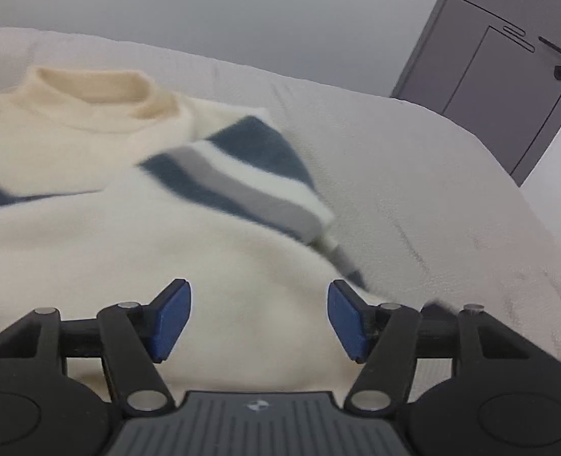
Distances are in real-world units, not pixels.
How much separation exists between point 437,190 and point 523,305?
269mm

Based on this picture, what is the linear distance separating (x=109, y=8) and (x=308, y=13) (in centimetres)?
84.2

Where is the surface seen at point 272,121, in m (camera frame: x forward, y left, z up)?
(0.604, 0.013, 0.172)

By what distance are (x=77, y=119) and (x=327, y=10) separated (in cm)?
138.9

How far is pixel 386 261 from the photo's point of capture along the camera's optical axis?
0.47 m

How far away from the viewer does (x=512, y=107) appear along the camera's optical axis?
1195 millimetres

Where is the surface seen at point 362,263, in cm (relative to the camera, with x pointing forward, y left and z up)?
(45.3, -9.9, -4.3)

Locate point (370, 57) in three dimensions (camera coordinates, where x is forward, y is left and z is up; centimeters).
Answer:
(165.5, -43.8, 81.0)

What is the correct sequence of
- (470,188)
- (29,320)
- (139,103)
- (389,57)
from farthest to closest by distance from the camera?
(389,57) → (470,188) → (139,103) → (29,320)

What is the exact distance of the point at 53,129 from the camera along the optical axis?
39.6 cm

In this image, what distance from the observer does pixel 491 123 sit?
1.29m

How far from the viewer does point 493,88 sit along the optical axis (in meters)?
1.28

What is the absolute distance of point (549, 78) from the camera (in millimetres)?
1028

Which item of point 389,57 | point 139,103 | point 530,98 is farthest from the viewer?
point 389,57

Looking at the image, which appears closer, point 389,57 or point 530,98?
point 530,98

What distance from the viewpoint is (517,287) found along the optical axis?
1.777ft

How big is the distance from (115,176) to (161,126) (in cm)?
12.1

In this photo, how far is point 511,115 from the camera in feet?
3.96

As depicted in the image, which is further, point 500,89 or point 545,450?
point 500,89

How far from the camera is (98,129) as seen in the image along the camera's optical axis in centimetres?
43.0

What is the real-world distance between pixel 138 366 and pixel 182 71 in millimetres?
651

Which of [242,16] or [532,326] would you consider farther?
[242,16]

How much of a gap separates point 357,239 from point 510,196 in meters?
0.57
